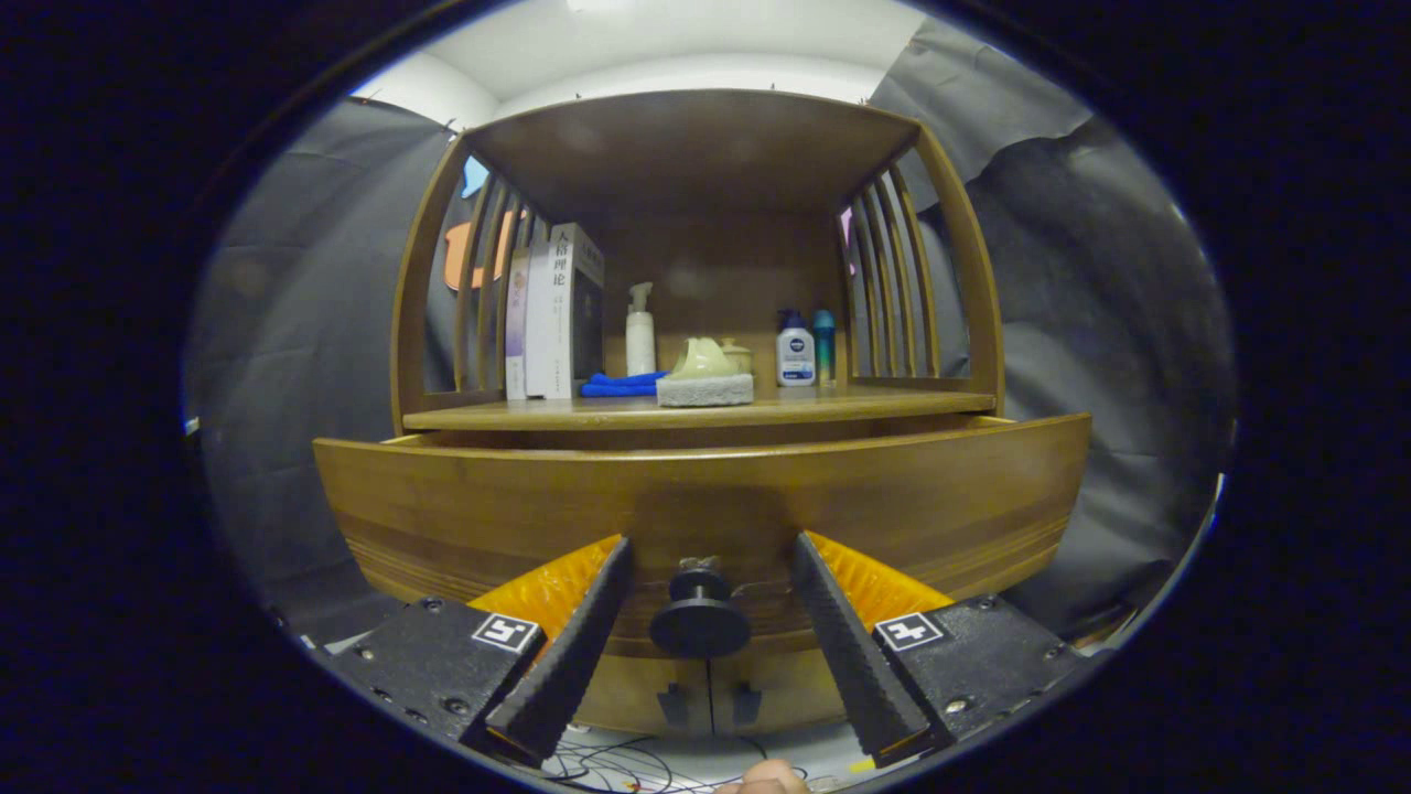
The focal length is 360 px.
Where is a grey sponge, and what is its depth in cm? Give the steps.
Position in the image: (728, 389)
Endpoints: (657, 392), (753, 389)
Apparent size = √((753 − 657)² + (392 − 389)²) = 96 px
Physical size ≈ 7.1 cm
Depth = focal length × physical size / apparent size = 360 × 7.1 / 96 = 26.6 cm
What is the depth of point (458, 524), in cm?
14.1
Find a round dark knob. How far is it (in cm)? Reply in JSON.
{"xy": [698, 624], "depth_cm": 10.2}
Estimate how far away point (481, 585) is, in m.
0.144
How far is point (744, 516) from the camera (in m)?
0.148
